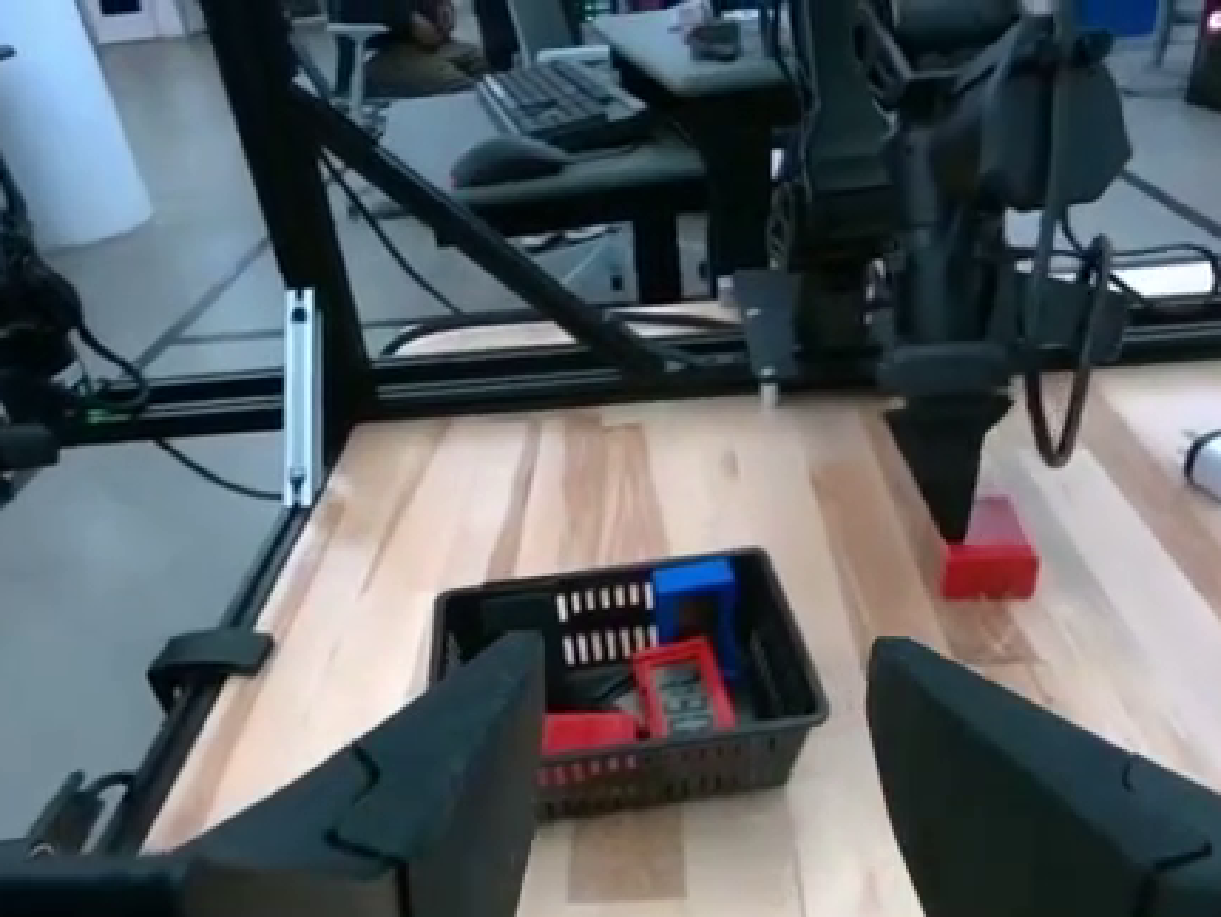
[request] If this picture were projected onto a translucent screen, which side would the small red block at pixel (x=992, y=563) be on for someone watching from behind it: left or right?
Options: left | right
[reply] left
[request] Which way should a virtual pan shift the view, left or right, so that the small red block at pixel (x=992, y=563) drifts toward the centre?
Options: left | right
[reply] right
